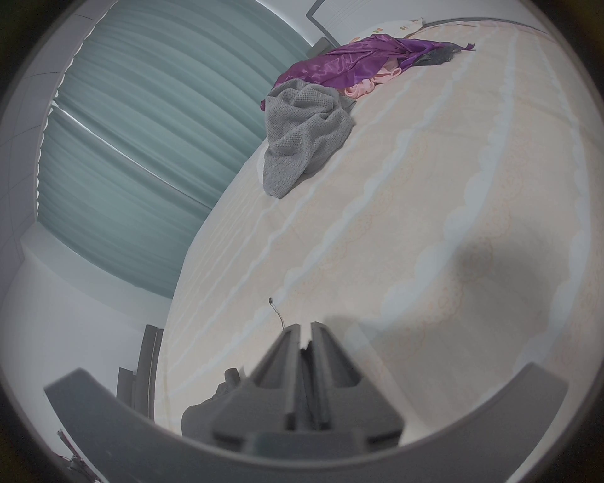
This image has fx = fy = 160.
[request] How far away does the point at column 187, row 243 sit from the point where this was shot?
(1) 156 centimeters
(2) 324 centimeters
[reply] 1
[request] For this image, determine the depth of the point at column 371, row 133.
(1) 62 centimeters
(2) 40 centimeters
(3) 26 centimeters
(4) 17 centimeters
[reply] 4
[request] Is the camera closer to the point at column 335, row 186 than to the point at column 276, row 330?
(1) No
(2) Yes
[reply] 1
